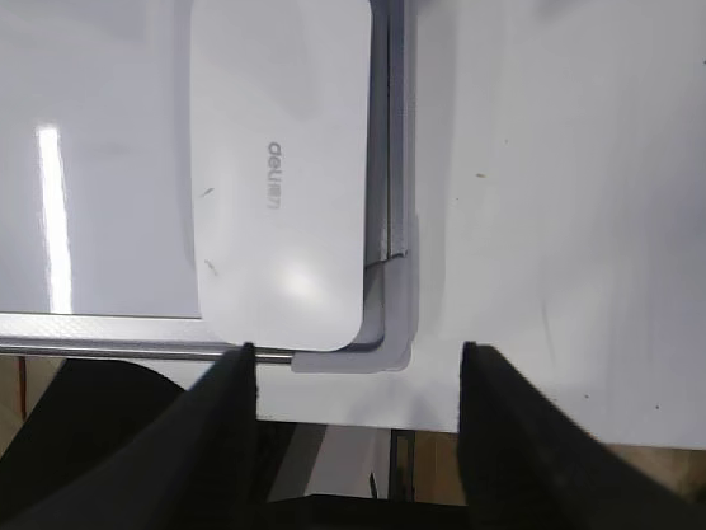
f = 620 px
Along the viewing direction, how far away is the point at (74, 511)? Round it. Measured from the camera, the point at (74, 511) is 7 cm away.
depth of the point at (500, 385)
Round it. The point at (500, 385) is at a depth of 10 cm.
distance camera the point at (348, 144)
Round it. The camera sees the point at (348, 144) at a depth of 21 cm.
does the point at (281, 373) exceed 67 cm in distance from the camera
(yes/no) no
